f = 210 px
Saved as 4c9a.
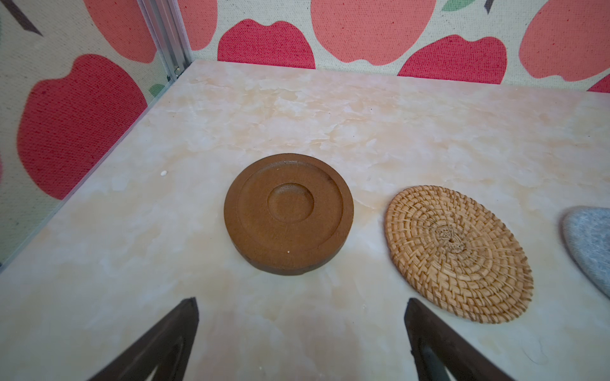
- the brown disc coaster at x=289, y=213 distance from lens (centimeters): 18.1
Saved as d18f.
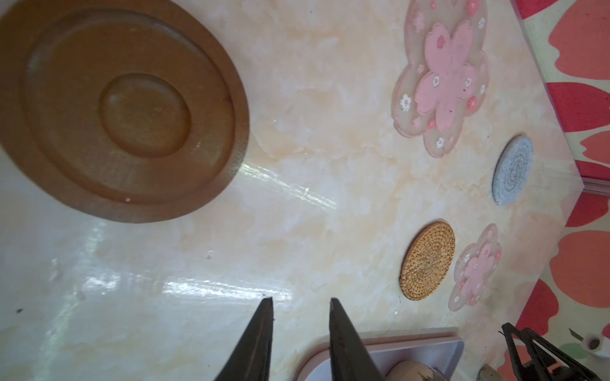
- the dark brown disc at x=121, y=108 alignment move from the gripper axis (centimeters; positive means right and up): -9.0, 7.2
